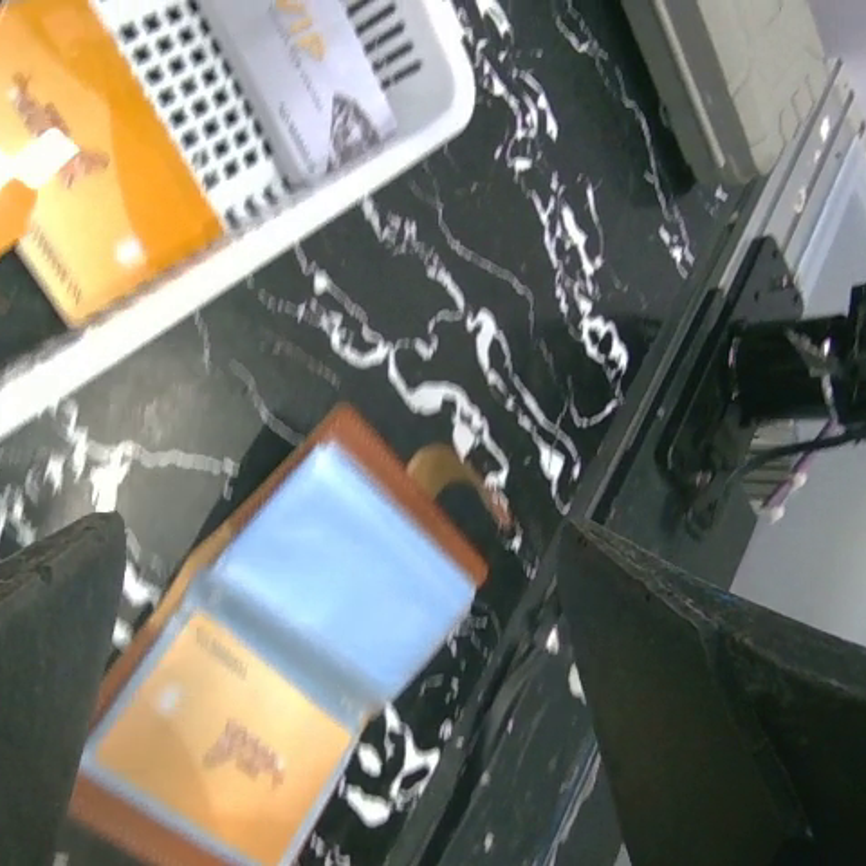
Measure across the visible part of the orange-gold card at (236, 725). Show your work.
True size ~ 5.7 cm
Opposite edges: (175, 821), (273, 670)
Size in pixels = sqrt((273 - 175)**2 + (821 - 670)**2) = 180 px
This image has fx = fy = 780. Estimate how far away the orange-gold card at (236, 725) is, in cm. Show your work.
Distance = focal length * true size / size in pixels = 780 * 5.7 / 180 = 24.7 cm
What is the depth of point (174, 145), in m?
0.248
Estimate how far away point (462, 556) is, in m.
0.308
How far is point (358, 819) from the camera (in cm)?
30.9
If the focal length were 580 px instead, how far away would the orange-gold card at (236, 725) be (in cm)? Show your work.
Distance = focal length * true size / size in pixels = 580 * 5.7 / 180 = 18.4 cm
